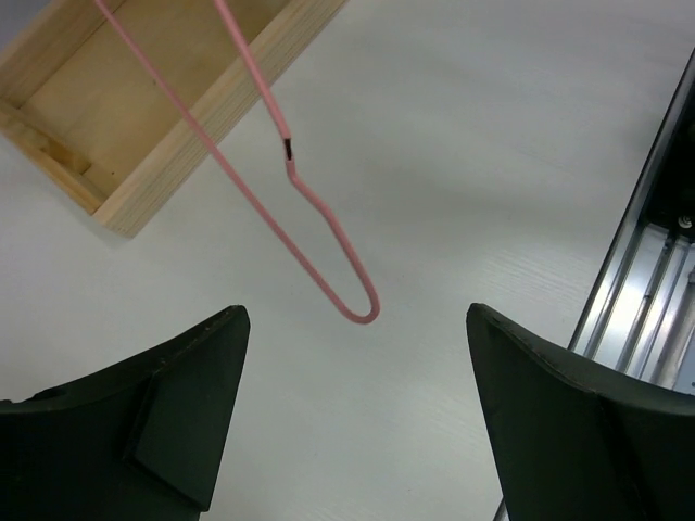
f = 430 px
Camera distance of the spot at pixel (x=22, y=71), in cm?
It's 46.7 centimetres away.

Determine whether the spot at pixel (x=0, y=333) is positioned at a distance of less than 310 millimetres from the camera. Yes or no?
No

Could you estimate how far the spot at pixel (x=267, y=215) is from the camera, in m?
0.441 metres.

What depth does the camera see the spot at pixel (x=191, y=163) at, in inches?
That's 17.6 inches.

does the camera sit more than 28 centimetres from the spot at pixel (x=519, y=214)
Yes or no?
Yes

